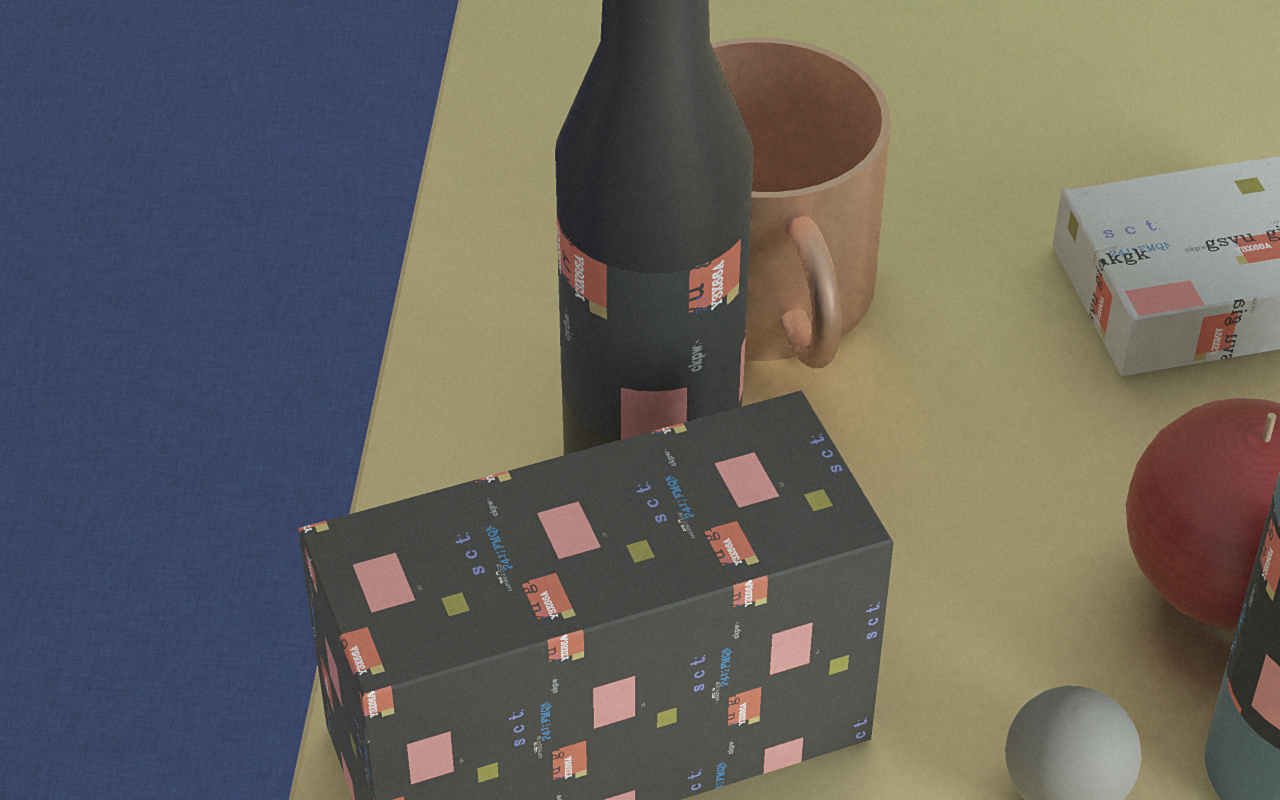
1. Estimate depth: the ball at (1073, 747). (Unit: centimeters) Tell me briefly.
71.4cm.
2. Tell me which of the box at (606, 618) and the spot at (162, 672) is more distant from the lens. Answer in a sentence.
The spot at (162, 672) is further.
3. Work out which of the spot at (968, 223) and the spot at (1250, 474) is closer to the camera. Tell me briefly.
Closer: the spot at (1250, 474)
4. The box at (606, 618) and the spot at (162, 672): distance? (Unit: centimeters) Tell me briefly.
Best guess: 94.1cm.
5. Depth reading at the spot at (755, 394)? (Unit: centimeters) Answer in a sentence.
It's 86.6cm away.
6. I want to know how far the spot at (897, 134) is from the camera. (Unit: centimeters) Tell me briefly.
Close to 96.7cm.
